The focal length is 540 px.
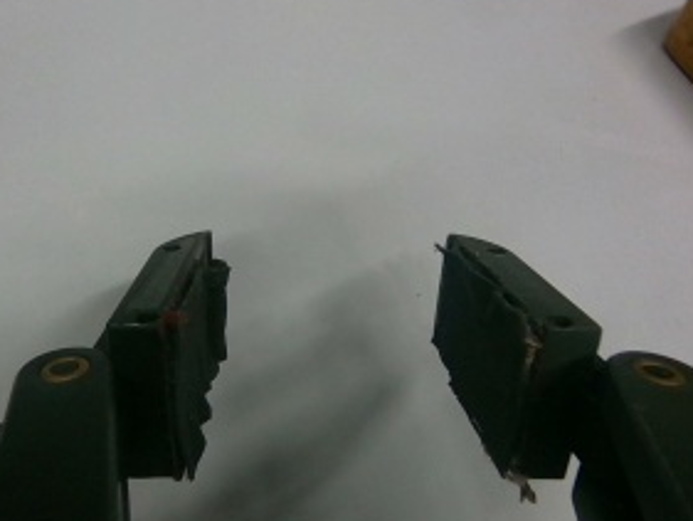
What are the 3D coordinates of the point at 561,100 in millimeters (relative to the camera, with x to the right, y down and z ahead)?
(63, -48, 168)

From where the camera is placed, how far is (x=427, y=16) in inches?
6.94

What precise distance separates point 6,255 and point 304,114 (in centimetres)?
8.5

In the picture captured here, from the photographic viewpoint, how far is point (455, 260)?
0.312ft

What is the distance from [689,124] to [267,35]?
0.420 feet

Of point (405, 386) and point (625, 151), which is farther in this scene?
point (625, 151)

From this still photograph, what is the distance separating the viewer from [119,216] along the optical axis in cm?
12.6

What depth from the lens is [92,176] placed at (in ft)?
0.424

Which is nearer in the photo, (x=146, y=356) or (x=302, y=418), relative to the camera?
(x=146, y=356)

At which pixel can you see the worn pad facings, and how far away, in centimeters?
(482, 334), 8.5 centimeters

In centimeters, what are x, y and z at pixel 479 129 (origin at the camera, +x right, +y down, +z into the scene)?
(3.7, -3.7, 15.7)

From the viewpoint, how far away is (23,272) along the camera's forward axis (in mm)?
115

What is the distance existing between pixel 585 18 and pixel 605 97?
0.115ft

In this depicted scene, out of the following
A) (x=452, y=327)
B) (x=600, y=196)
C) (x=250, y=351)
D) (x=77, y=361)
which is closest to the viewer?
(x=77, y=361)

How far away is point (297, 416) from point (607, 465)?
2.36 inches

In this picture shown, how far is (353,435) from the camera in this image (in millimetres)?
112

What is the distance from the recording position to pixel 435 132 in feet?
0.505

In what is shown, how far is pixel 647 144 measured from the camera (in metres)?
0.164
